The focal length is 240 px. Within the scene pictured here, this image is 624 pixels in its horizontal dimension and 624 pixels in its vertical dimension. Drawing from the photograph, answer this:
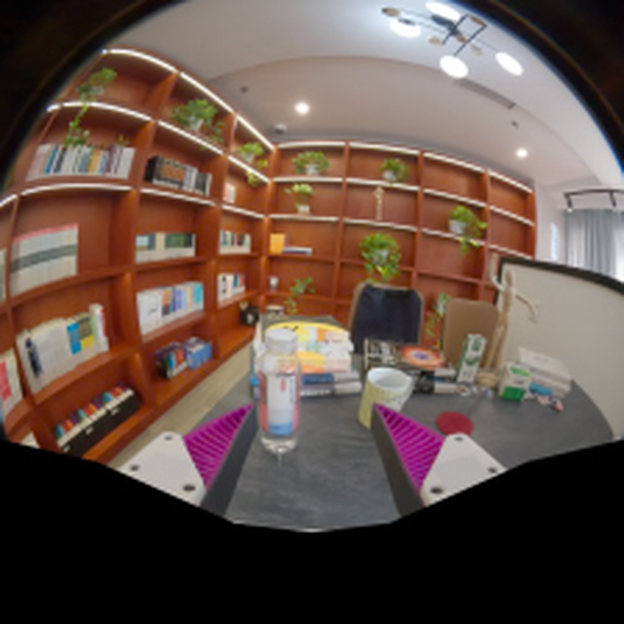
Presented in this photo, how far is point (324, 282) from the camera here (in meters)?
2.725

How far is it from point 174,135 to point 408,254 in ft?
7.928

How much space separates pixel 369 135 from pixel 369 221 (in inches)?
39.72

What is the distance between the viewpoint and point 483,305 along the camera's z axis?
1062mm

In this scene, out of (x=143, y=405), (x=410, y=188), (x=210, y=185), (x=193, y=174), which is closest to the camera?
(x=143, y=405)

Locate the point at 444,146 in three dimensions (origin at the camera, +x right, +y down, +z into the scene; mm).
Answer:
(1423, -1789, 1879)

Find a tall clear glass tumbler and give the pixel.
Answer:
(279, 405)

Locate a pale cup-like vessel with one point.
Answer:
(377, 396)

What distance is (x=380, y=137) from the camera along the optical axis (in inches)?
81.29

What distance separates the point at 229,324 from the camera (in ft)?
9.163

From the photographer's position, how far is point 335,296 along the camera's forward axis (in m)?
2.632

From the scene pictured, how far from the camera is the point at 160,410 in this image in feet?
4.191

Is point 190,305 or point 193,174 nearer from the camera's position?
point 193,174

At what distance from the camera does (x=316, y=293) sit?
2.774m

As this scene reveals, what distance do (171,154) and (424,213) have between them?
8.024ft

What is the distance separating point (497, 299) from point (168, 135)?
7.963 ft

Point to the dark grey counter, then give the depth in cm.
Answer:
[313,480], 27.0 cm

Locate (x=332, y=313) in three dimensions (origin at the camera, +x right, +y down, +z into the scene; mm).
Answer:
(217, 31, 2736)

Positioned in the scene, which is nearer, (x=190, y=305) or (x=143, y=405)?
(x=143, y=405)

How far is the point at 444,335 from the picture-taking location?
109.8 centimetres
